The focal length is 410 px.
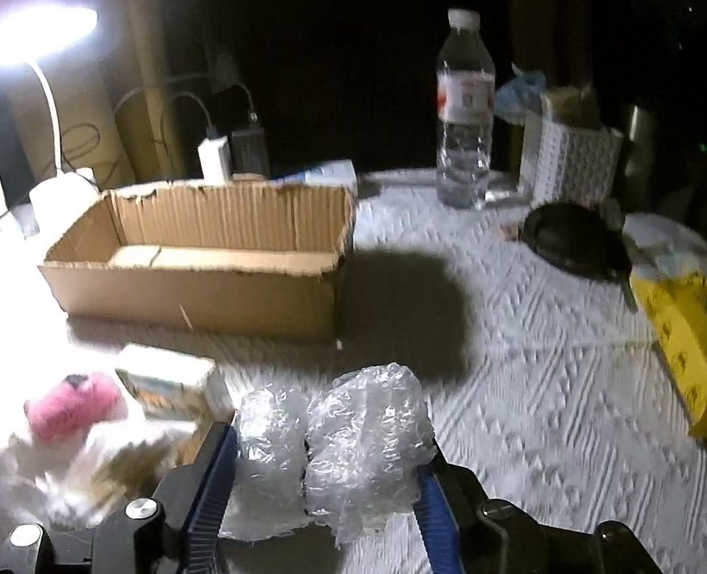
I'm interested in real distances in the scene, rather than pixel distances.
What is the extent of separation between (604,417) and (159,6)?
0.739 metres

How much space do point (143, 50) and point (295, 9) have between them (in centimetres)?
24.2

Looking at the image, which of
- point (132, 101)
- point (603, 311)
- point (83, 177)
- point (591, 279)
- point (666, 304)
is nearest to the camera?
point (666, 304)

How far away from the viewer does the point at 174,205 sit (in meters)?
0.367

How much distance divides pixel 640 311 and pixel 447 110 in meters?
0.271

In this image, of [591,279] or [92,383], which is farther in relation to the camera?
[591,279]

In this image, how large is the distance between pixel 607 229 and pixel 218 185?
0.369 m

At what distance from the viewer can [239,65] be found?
0.574 meters

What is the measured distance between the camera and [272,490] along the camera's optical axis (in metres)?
0.102

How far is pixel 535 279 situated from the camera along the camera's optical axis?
0.347m

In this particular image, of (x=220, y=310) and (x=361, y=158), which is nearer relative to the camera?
(x=220, y=310)

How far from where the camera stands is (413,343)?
290 millimetres

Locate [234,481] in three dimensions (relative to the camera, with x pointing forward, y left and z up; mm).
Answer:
(104, 33, -55)

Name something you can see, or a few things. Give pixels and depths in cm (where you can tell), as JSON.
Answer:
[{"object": "water bottle", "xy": [464, 112]}, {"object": "box", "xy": [204, 265]}, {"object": "black lid", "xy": [571, 233], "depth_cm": 34.2}, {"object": "small tissue pack", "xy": [170, 386], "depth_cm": 20.6}]

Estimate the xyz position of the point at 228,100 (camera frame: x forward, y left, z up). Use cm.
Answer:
(42.9, 13.9, 22.0)

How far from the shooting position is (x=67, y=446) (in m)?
0.187

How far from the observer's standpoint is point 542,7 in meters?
0.552

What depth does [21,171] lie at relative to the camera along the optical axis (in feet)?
1.663
